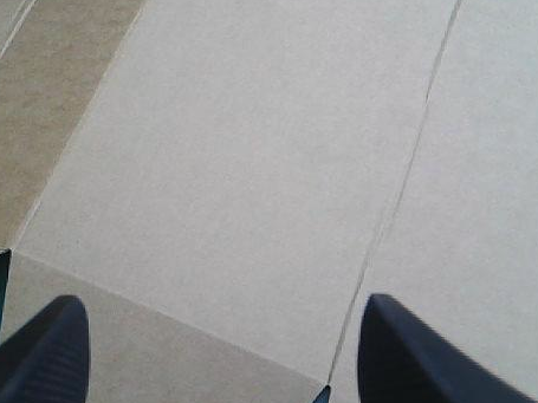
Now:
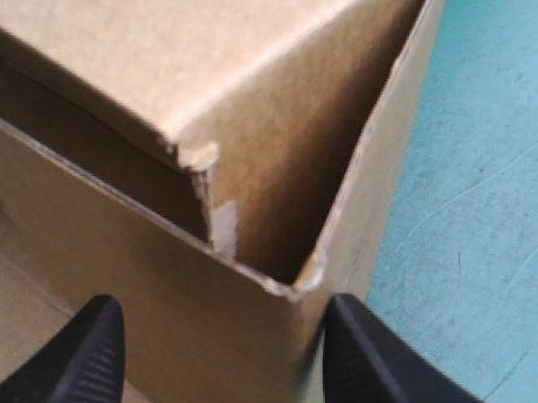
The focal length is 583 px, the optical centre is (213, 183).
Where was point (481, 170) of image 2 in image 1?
out of view
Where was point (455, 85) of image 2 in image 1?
out of view
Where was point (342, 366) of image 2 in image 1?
on the gripper
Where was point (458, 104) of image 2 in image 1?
out of view
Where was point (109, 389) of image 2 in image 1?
on the gripper
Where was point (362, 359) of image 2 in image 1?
on the gripper
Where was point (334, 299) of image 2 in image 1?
on the gripper
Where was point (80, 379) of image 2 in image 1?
on the gripper
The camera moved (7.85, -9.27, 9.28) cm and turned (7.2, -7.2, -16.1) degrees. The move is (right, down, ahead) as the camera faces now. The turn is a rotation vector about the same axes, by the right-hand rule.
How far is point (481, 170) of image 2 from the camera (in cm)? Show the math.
In image 1: out of view, so can't triangulate
Depth ~ 30.7 cm
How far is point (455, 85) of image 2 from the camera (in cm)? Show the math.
In image 1: out of view, so can't triangulate
Depth ~ 34.0 cm
